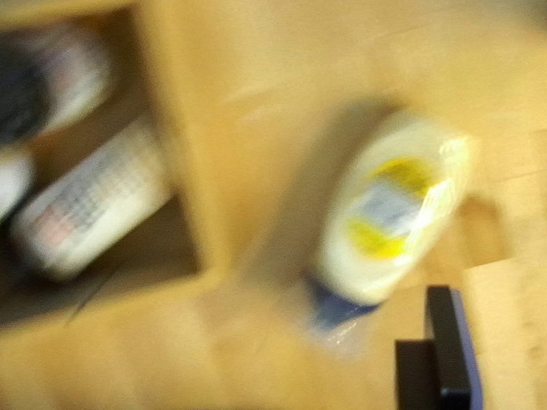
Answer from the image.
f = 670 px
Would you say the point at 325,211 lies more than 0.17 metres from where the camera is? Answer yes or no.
Yes.

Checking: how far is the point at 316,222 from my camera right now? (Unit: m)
0.408 metres.

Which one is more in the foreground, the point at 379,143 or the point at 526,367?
The point at 379,143.

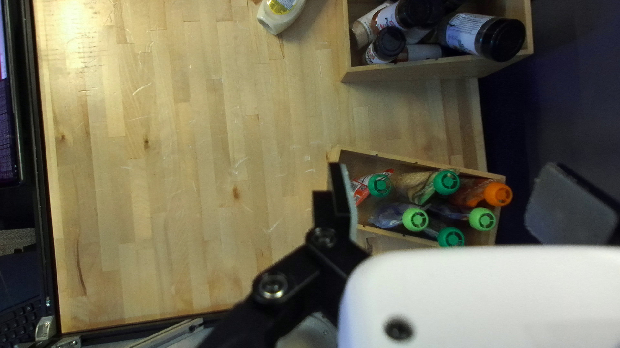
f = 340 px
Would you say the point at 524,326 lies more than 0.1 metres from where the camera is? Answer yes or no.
No.

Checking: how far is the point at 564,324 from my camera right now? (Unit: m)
0.065 metres.

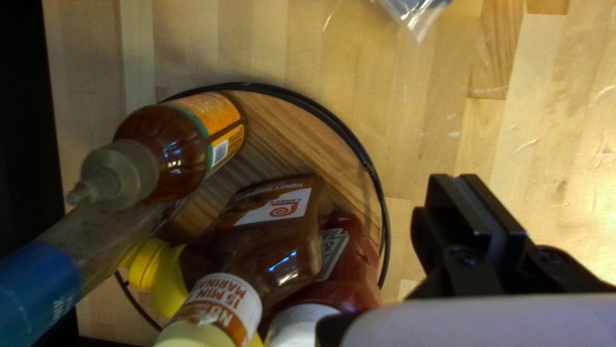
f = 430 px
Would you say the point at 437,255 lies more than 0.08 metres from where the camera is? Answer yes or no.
Yes.

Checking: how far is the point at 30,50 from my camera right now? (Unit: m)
0.535 metres.

